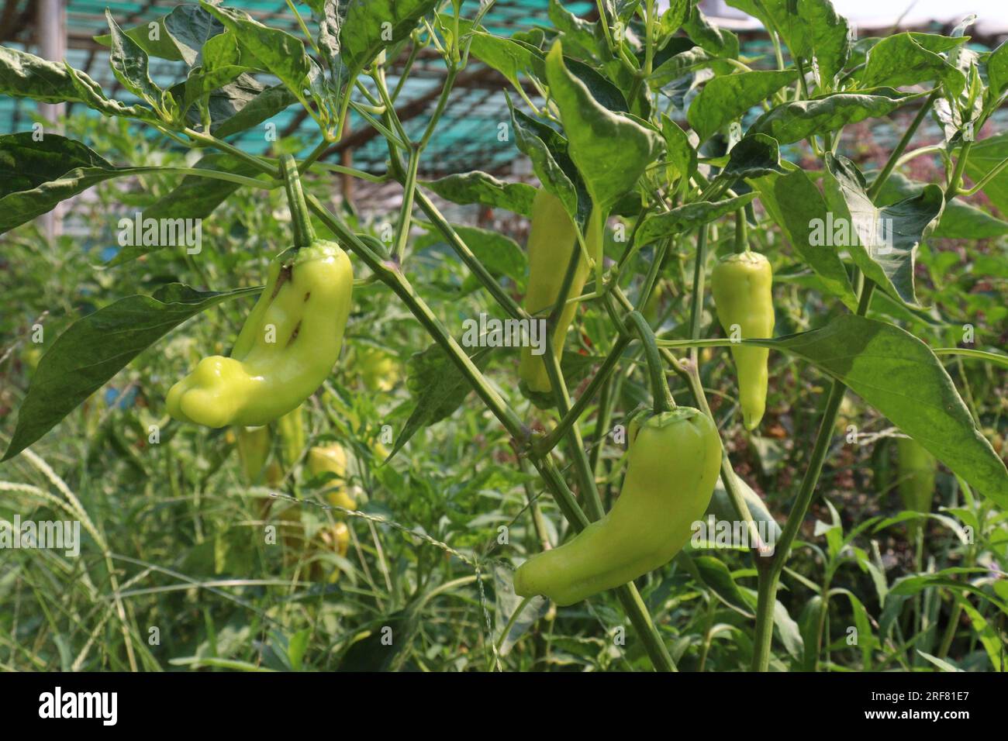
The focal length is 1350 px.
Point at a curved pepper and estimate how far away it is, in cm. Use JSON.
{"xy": [276, 338], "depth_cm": 60.1}
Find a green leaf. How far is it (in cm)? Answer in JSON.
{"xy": [826, 114], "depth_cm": 59.3}
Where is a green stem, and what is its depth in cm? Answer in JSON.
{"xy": [797, 511], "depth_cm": 70.0}
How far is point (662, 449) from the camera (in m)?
0.58
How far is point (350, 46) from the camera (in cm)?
60.7
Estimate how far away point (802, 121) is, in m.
0.60
